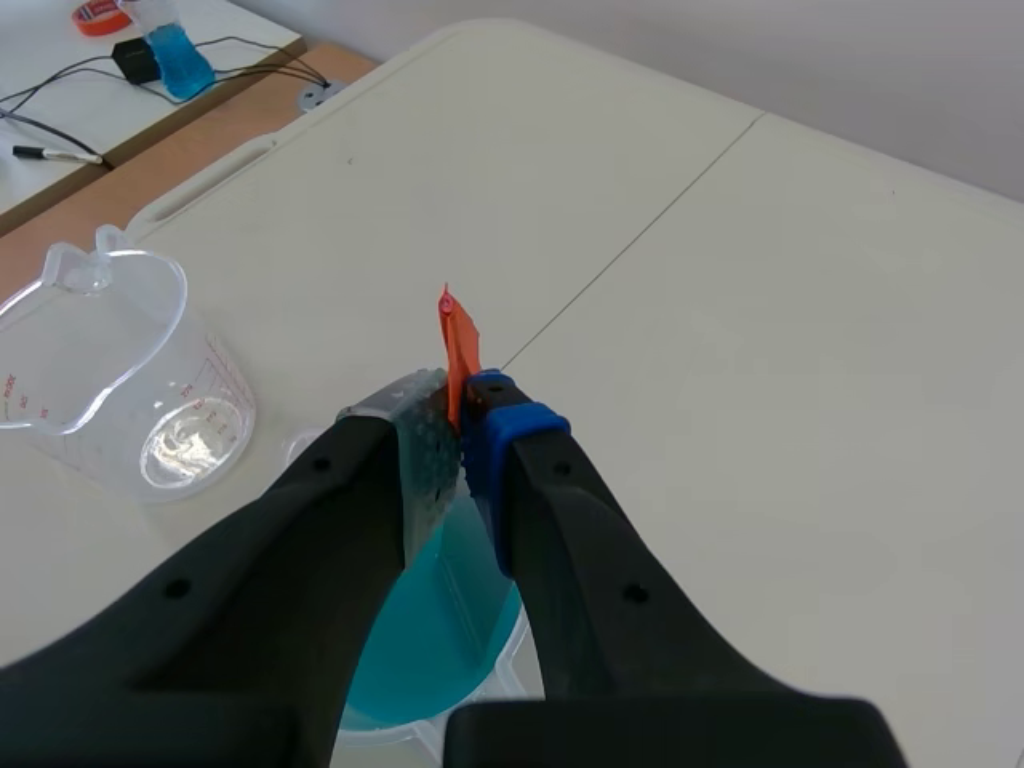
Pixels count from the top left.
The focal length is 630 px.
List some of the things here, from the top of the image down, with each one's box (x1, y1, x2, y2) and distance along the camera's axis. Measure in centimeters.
1. bottle with blue liquid: [118, 0, 214, 101], 85.9 cm
2. black power adapter: [112, 38, 160, 85], 87.1 cm
3. clear plastic measuring cup: [0, 226, 254, 501], 30.1 cm

